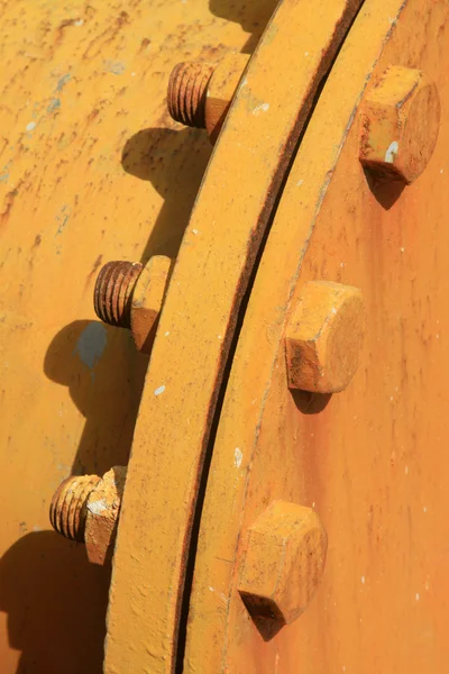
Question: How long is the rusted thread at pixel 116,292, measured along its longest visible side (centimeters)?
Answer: 2.1 cm

